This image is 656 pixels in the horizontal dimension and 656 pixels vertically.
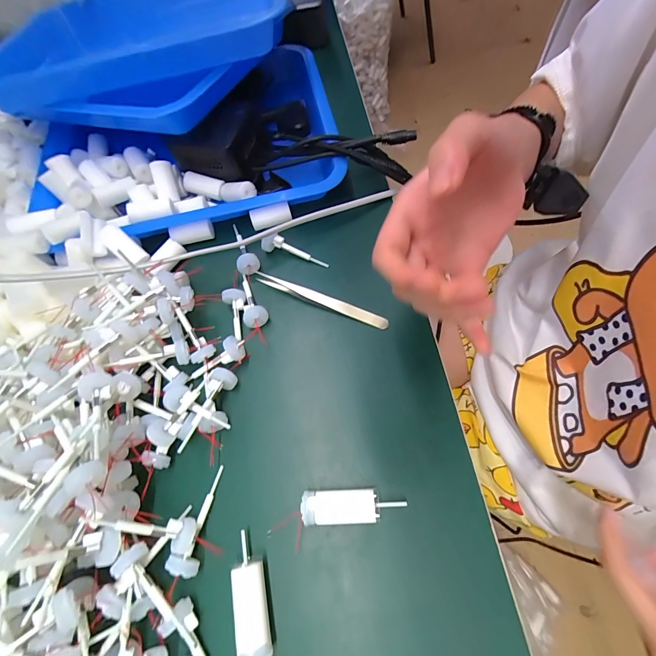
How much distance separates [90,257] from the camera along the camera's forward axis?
0.299 meters

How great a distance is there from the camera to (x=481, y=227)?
0.206 meters

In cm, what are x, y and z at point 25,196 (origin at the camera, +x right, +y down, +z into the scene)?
(-32.2, -14.0, 35.0)

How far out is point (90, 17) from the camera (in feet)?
1.343

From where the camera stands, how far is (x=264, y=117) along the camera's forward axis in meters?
0.388

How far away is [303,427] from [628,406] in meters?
0.253

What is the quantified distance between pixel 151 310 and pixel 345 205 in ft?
0.660

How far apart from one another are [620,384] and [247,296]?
1.049ft

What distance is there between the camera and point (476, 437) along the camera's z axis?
407 millimetres

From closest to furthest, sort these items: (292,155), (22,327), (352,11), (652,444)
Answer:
(652,444) < (22,327) < (292,155) < (352,11)

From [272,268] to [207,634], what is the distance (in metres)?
0.277

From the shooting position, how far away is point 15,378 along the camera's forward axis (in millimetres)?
229

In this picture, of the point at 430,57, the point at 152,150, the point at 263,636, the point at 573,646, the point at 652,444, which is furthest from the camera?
the point at 430,57

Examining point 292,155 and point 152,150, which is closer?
point 292,155

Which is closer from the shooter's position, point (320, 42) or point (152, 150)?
point (152, 150)

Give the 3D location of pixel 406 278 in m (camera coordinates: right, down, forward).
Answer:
(0.039, -0.024, 0.162)

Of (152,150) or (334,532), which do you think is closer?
(334,532)

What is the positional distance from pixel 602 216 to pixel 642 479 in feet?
0.659

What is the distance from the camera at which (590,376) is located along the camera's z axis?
301 mm

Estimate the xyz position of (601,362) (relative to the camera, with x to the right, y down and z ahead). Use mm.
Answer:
(241, 31, 290)

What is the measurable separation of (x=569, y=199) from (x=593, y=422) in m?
0.193

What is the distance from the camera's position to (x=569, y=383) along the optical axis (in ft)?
1.061

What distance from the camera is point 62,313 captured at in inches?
11.06
